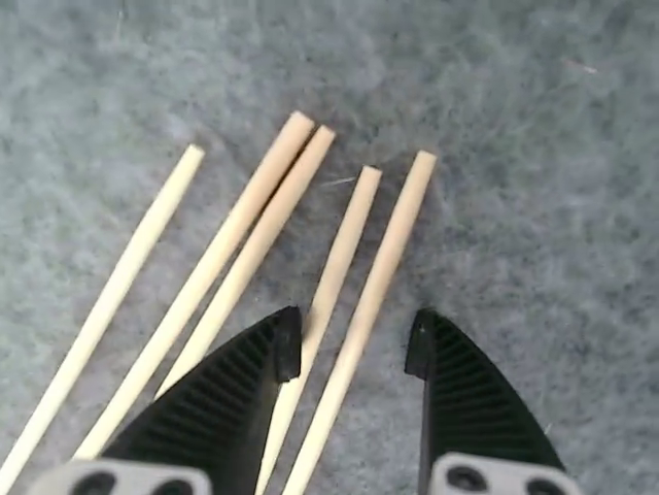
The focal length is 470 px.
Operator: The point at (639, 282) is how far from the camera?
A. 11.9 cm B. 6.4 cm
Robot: A
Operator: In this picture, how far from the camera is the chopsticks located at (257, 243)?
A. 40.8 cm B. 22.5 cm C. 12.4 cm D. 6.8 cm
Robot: C
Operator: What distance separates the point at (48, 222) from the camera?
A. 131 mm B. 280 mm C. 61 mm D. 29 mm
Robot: A
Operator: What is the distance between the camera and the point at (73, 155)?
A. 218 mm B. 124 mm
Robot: B
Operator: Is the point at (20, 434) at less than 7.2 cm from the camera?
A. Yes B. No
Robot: B
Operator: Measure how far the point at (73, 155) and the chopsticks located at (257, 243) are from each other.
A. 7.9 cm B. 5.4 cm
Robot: B
